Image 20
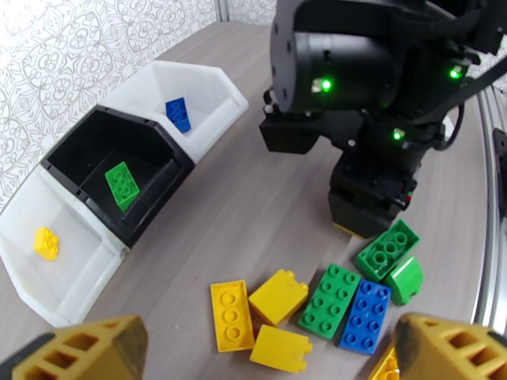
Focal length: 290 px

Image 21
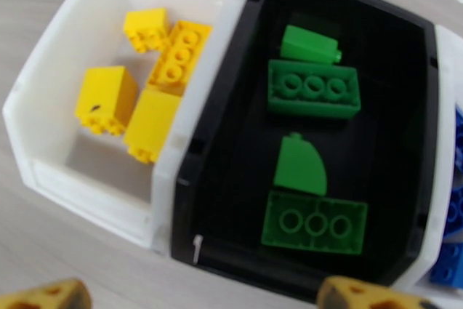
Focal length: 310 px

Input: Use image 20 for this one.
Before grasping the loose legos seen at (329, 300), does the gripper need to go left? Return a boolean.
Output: false
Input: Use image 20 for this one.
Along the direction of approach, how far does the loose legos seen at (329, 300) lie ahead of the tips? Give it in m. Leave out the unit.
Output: 0.105
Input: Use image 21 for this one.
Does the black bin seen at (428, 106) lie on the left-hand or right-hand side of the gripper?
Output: right
